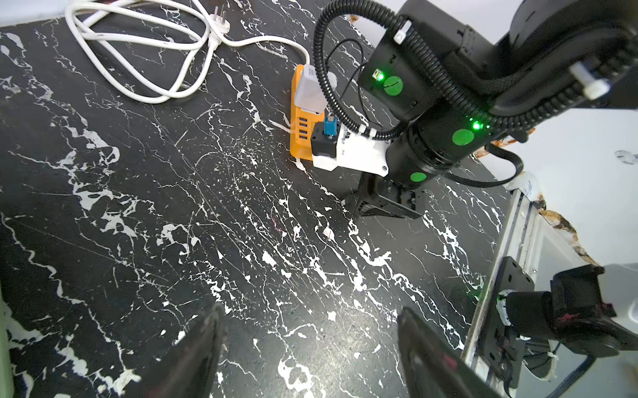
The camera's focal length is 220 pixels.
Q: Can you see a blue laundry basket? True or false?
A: false
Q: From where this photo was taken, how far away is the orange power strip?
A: around 12.8 inches
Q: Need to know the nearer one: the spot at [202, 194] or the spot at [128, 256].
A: the spot at [128, 256]
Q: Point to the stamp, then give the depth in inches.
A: I can't find the stamp in this picture.
